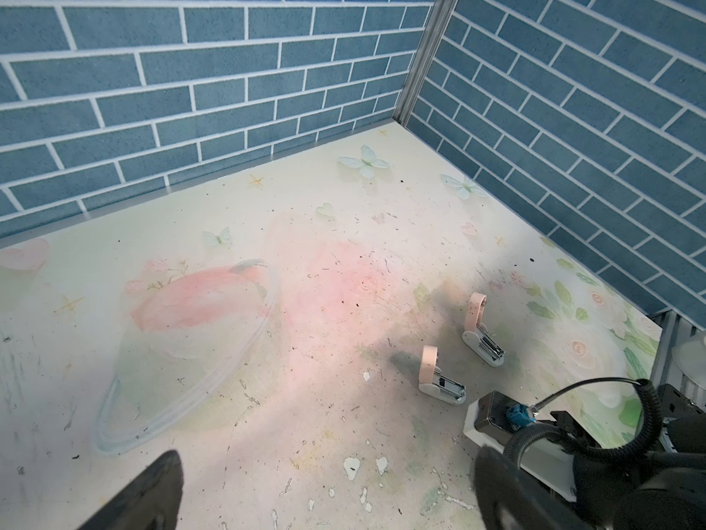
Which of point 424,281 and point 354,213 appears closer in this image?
point 424,281

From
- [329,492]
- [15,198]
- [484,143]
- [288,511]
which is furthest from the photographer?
[484,143]

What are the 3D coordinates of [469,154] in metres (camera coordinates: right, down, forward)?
(0.284, -0.251, 0.792)

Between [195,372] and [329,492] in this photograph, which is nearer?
[329,492]

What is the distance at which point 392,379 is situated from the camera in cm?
38.6

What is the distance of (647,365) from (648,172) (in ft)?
1.036

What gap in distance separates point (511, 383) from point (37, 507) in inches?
21.54

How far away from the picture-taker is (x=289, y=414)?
1.057 feet

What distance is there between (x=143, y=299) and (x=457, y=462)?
16.83 inches

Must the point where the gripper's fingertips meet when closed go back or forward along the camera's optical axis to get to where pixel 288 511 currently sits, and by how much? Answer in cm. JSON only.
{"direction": "forward", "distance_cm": 18.1}

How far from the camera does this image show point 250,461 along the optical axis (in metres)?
0.284

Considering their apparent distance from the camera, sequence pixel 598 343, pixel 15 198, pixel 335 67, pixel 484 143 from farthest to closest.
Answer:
pixel 484 143 → pixel 335 67 → pixel 598 343 → pixel 15 198

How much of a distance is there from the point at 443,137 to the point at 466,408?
64.8 centimetres

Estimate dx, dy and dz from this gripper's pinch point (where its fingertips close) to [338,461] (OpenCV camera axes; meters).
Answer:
(-0.008, 0.143, 0.220)

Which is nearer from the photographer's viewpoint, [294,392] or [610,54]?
[294,392]

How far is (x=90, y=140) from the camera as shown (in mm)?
373

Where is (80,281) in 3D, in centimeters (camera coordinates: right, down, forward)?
(-34.1, 1.8, 33.8)

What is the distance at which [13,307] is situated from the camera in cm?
29.9

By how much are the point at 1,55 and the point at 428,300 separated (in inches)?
22.33

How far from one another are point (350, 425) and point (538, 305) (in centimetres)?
41.0

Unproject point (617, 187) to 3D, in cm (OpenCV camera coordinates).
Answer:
(49.8, -13.4, 62.9)

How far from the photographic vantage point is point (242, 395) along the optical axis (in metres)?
0.319

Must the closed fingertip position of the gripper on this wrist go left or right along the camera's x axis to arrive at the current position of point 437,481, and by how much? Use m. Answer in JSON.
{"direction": "right", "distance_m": 0.104}

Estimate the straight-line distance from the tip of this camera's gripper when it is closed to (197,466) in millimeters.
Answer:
264

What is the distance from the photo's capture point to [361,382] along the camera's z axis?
1.218 feet

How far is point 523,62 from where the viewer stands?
2.159 feet

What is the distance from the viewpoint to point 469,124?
2.528ft
